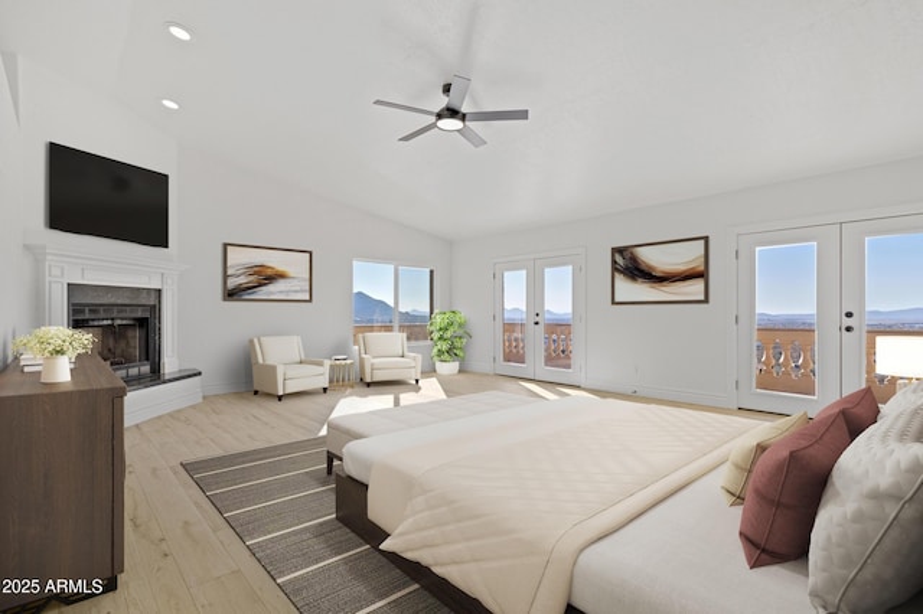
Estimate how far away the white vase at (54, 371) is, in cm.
194.4
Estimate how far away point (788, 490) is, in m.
1.08
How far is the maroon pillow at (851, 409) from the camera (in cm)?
144.9
